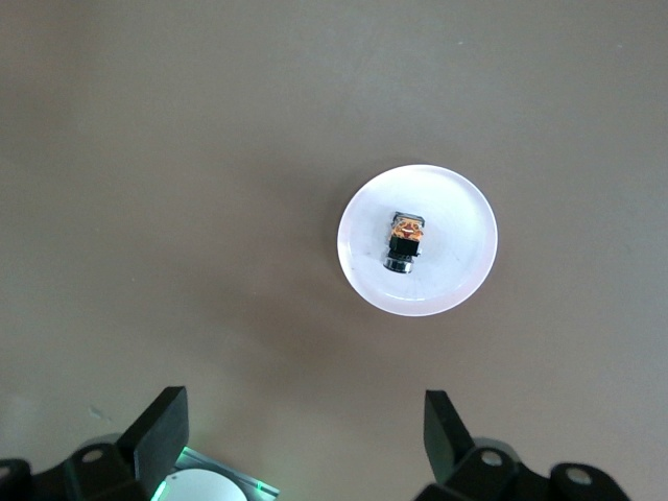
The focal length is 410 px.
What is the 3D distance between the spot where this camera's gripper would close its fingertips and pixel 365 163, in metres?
0.350

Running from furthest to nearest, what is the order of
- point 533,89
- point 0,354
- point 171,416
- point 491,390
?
point 0,354
point 491,390
point 533,89
point 171,416

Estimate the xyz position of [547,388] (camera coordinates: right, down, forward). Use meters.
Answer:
(0.282, 0.183, 0.536)

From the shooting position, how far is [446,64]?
16.97 inches

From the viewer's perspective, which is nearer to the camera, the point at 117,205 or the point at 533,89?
the point at 533,89

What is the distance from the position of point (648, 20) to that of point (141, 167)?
1.885 ft

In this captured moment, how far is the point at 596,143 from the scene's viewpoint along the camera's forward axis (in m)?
0.442

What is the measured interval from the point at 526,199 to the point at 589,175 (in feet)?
0.234

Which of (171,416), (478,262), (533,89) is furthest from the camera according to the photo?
(478,262)

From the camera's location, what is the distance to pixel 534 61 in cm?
42.3

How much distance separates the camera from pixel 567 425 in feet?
1.803

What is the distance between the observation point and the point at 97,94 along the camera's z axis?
47.0 centimetres

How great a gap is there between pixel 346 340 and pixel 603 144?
382 mm

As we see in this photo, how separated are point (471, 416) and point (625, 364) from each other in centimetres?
20.8

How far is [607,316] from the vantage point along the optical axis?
499 mm

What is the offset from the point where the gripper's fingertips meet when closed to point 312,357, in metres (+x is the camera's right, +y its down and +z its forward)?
(-0.022, 0.084, 0.388)

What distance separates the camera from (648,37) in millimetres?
408

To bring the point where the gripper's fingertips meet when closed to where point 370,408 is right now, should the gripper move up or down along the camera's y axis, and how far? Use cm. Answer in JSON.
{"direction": "down", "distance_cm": 16.1}

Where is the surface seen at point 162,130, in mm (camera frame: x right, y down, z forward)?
(-207, -144, 477)

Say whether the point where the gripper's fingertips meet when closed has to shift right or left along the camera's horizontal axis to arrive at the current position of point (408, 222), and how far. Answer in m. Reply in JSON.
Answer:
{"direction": "right", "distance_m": 0.092}

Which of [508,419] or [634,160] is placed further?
[508,419]

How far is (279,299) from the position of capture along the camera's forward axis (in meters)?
0.530

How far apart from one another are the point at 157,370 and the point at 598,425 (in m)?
0.620

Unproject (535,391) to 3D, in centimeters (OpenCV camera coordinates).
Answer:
(26.8, 18.8, 53.9)

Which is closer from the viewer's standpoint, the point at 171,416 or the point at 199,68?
the point at 171,416

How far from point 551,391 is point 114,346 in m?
0.609

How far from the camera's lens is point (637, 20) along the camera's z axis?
0.405 m
